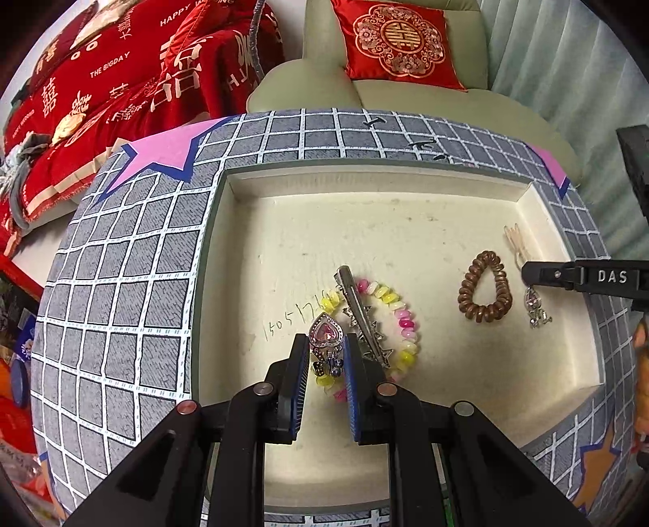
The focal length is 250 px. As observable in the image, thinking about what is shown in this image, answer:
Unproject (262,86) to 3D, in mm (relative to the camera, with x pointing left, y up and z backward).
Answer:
(141, 415, -416)

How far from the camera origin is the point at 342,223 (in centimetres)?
17.9

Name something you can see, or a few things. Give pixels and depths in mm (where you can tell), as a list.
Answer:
- brown coil hair tie (485, 292)
- silver star hair clip (365, 320): 138 mm
- pink heart pendant (325, 335): 132 mm
- cream tray (406, 227): 179 mm
- red cushion (400, 41)
- pink-and-yellow bead bracelet (400, 316)

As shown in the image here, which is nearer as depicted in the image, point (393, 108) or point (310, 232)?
point (310, 232)

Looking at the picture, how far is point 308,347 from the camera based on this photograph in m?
0.109

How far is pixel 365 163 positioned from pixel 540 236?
0.188 m

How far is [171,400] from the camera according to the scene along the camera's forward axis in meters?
0.123

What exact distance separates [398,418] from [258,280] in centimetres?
12.2

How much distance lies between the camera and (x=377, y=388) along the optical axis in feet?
0.253

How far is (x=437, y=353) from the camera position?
13.9cm

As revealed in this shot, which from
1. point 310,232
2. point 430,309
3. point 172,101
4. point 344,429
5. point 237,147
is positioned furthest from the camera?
point 172,101

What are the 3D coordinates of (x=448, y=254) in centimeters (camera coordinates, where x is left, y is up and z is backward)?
(-9.0, 1.7, -17.0)

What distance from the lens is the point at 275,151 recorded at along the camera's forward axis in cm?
21.9

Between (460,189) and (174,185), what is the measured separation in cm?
27.2

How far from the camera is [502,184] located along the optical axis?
184 millimetres

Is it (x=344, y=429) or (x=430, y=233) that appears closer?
(x=344, y=429)

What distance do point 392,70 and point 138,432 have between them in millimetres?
917

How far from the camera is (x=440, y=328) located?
14.5 centimetres
